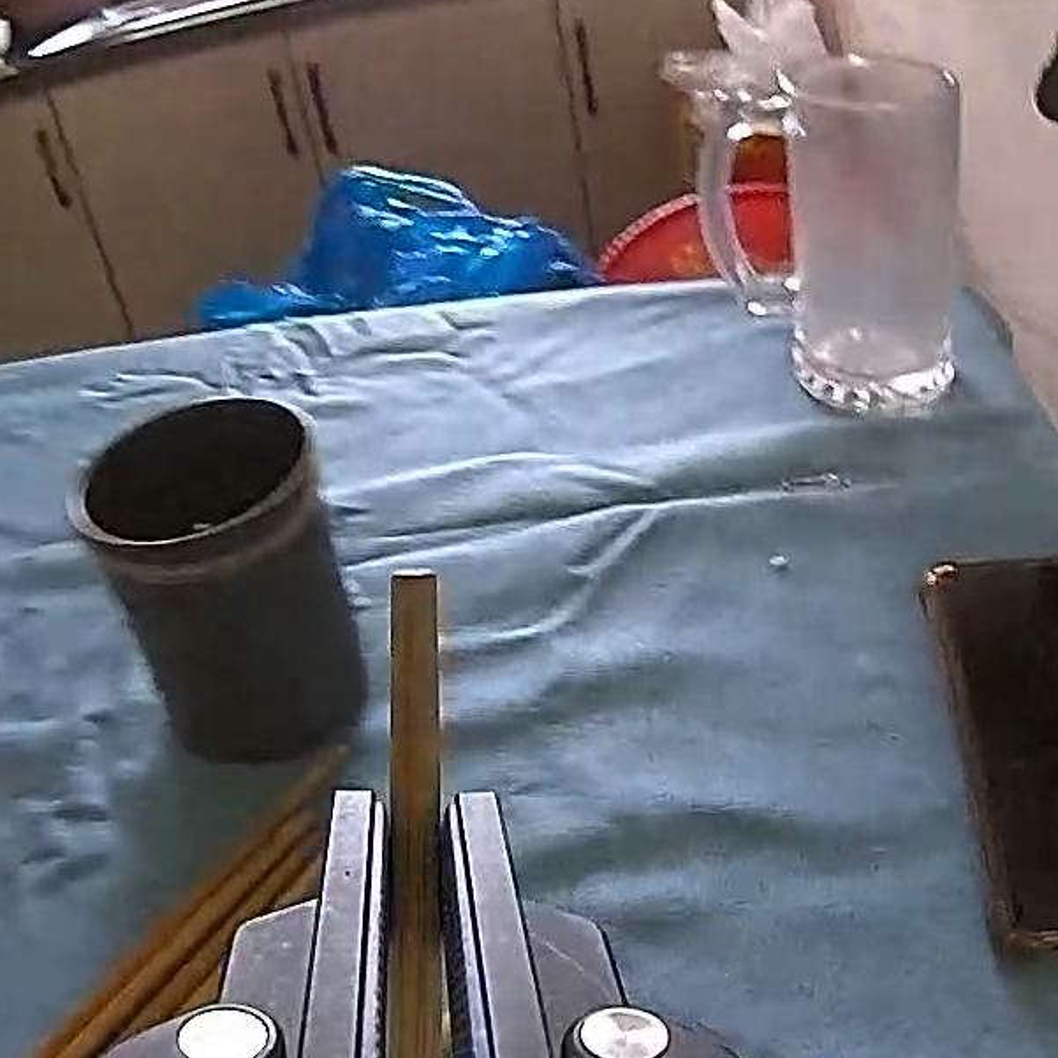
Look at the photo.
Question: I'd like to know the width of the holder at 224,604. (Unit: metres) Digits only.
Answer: 0.070

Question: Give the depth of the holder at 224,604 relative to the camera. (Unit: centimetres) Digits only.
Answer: 32.4

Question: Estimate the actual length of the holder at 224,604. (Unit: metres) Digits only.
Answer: 0.125

